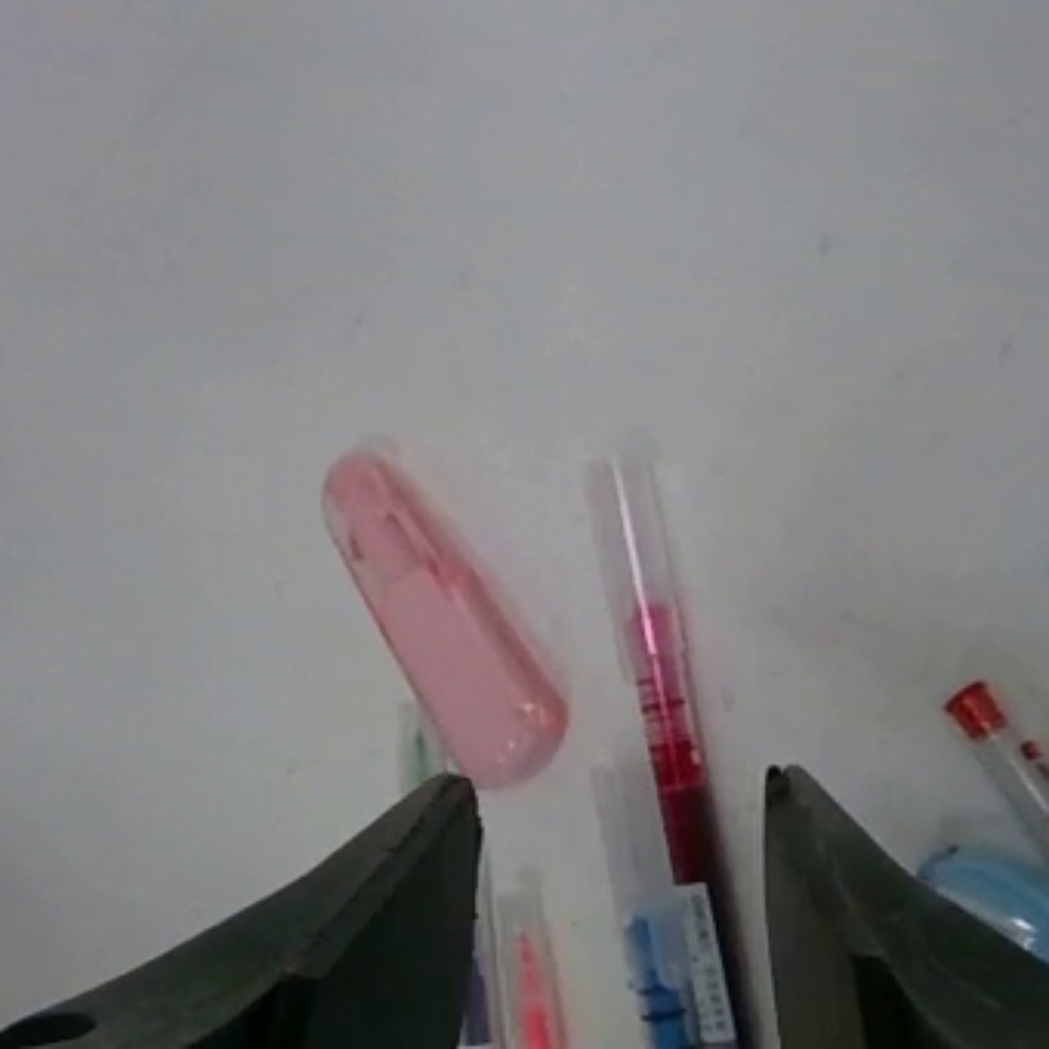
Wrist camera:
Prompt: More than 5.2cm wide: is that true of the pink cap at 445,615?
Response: no

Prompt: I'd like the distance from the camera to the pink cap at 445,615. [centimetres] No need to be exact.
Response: about 26cm

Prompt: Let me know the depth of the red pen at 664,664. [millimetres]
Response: about 234mm

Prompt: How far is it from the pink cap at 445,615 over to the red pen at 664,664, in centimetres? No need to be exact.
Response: about 5cm

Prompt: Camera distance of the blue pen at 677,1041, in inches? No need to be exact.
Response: about 9in

